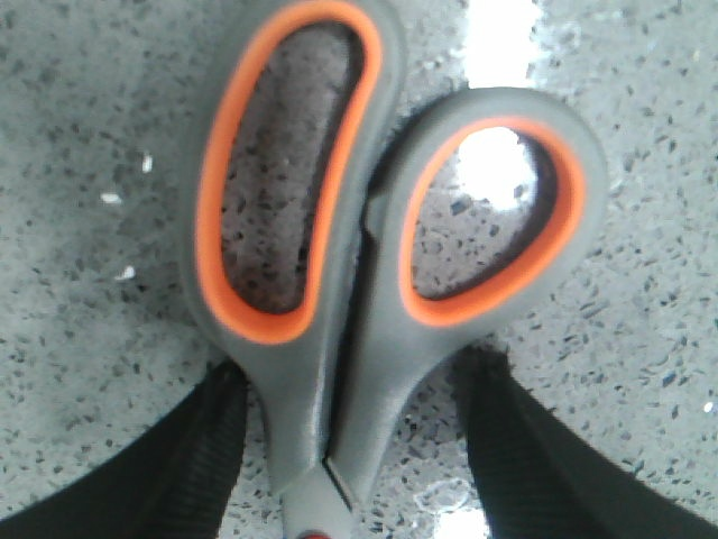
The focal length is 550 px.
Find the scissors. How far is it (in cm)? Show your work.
Location: (328, 435)
Endpoints: (194, 128), (459, 349)
Apparent size = √((459 − 194)² + (349 − 128)²) = 345 px
Real size ≈ 6.7 cm
Distance from the camera = focal length × real size ÷ apparent size = 550 × 6.7 ÷ 345 = 10.7 cm
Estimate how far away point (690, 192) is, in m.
0.11
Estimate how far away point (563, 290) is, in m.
0.12
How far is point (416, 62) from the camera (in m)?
0.11
